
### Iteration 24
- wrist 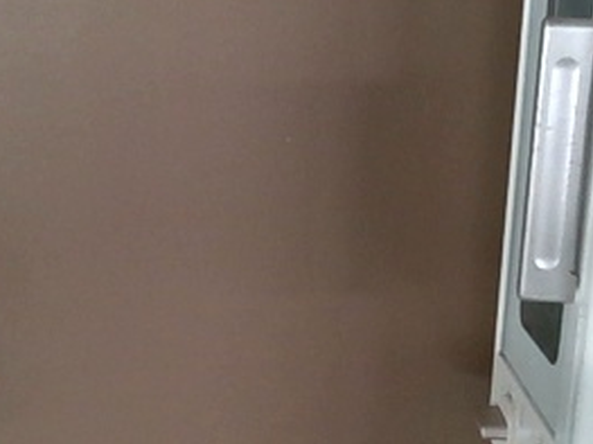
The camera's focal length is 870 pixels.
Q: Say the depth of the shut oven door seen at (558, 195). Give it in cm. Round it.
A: 41cm
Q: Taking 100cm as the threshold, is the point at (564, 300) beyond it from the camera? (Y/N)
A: N

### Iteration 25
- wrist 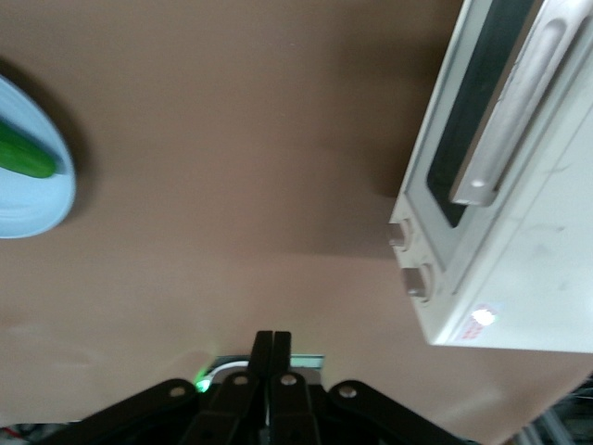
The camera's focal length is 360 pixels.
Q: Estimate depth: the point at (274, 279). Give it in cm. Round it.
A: 55cm

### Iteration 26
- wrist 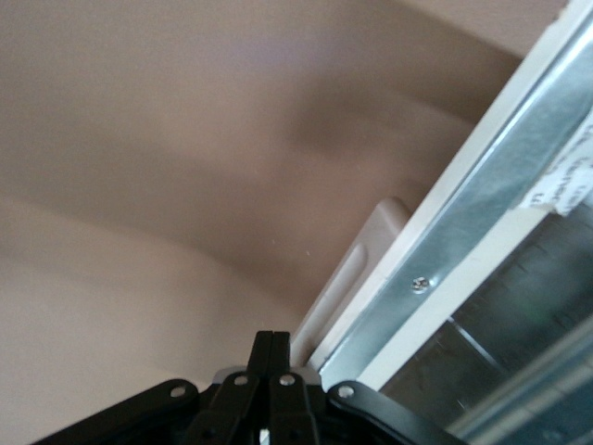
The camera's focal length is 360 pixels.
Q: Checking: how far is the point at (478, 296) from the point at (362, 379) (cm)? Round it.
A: 8cm
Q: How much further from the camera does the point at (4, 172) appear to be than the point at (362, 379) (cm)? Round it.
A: 3cm
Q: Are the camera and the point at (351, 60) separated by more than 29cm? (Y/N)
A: N
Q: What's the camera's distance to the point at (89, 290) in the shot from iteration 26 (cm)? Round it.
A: 25cm

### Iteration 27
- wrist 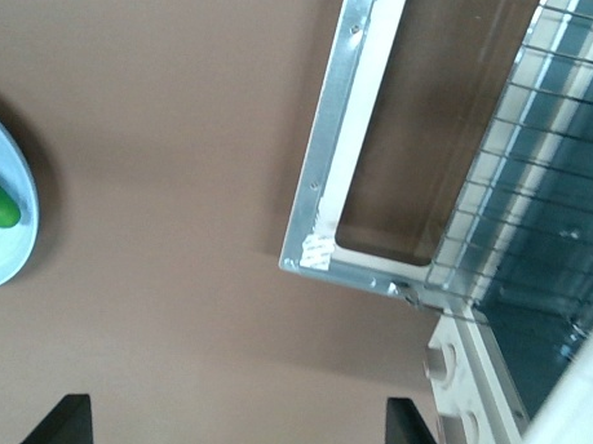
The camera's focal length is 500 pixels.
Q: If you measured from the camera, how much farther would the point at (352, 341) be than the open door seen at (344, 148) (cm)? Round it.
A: 13cm
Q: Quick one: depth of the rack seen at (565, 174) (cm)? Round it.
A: 38cm
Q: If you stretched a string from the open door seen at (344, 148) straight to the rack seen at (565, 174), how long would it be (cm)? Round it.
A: 17cm
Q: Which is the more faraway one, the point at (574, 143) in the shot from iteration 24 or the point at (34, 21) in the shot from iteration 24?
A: the point at (34, 21) in the shot from iteration 24
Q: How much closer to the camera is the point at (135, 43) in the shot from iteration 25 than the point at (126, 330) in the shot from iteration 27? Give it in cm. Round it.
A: 18cm
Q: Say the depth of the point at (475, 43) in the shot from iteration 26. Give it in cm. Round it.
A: 16cm
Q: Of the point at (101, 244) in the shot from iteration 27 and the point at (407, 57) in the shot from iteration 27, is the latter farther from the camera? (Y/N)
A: N
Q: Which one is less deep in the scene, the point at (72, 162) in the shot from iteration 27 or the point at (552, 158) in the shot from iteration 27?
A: the point at (552, 158) in the shot from iteration 27
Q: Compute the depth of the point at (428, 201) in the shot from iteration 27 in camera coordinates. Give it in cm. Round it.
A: 44cm
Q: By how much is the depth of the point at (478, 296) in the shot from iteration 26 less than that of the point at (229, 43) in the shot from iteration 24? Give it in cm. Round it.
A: 39cm
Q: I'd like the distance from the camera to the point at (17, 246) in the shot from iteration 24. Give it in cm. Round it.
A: 61cm
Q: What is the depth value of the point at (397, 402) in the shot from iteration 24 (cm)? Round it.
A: 63cm
